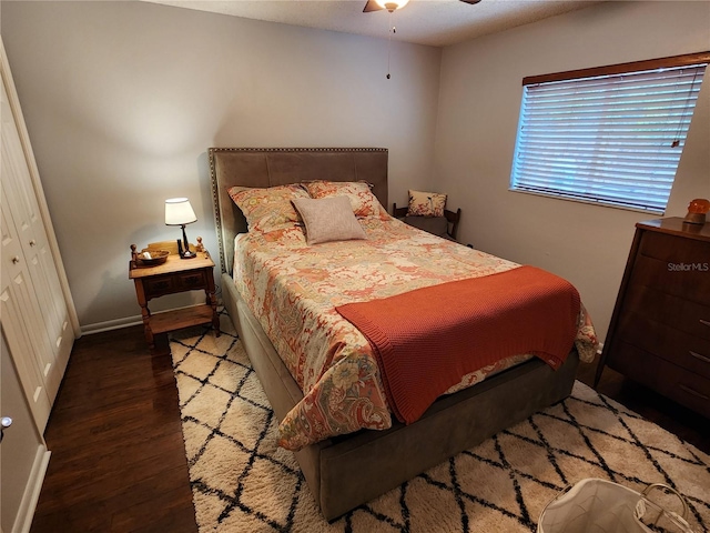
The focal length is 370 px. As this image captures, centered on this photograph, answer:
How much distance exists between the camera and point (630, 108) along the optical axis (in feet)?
7.97

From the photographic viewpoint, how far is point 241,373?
242cm

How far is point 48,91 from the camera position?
241 centimetres

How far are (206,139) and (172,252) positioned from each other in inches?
37.1

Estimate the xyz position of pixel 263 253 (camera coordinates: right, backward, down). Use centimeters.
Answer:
(-60, -243, -8)

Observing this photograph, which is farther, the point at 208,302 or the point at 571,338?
the point at 208,302

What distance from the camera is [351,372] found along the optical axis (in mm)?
1347

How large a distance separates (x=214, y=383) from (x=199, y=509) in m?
0.86

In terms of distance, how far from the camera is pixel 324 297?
1.77 meters

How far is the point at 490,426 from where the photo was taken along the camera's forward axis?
1837 mm

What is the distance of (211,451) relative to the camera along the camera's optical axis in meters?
1.82

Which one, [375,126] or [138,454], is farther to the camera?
[375,126]

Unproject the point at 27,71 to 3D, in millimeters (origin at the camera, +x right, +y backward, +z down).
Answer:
(-2069, -2332, -1229)

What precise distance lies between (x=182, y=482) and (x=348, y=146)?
2.92m

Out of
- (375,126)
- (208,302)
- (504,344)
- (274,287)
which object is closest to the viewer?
(504,344)

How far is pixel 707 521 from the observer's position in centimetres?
152

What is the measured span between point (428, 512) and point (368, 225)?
2.06 meters

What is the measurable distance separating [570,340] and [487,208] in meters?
1.88

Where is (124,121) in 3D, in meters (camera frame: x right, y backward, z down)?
(-1.65, -2.65, -1.04)

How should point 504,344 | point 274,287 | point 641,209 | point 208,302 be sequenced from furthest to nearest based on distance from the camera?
point 208,302, point 641,209, point 274,287, point 504,344

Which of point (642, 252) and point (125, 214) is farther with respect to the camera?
point (125, 214)

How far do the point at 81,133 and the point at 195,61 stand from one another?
95 centimetres

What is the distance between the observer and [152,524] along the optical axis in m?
1.48
